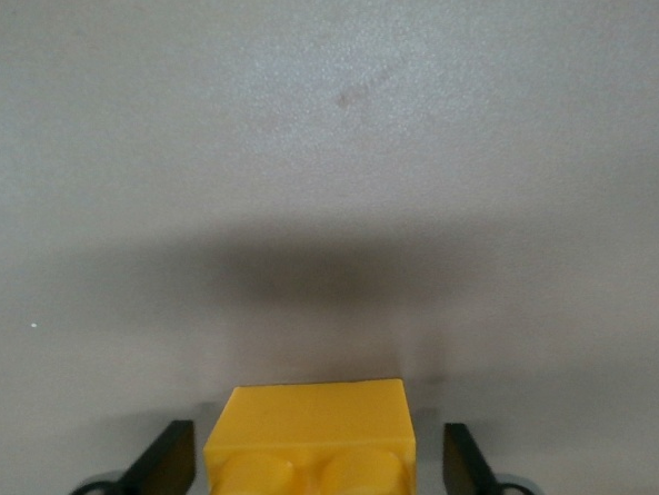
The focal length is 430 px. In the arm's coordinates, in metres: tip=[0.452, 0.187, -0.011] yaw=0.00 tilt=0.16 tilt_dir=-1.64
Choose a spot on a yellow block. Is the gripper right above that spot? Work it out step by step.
Yellow block: at (316, 456)
Spot straight below the gripper: (320, 432)
Gap right in the picture ≈ 0.002 m
Gap up in the picture ≈ 0.024 m (as if seen from straight overhead; perspective puts the point's pixel below the landing spot)
Picture right, in the arm's axes = (cos(yaw), sin(yaw)) = (cos(0.00), sin(0.00)) = (1.000, 0.000)
Picture up, in the arm's axes = (-sin(yaw), cos(yaw)) = (0.000, 1.000)
Move = gap right * picture right + gap up * picture up = 0.002 * (1.000, 0.000) + 0.024 * (0.000, 1.000) = (0.002, 0.024) m
Target = tip + move = (0.452, 0.187) + (0.002, 0.024) = (0.454, 0.211) m
Distance to move = sqrt(0.002^2 + 0.024^2) = 0.024 m
Lined up (within 0.02 m)? 0.024 >= 0.02, so no
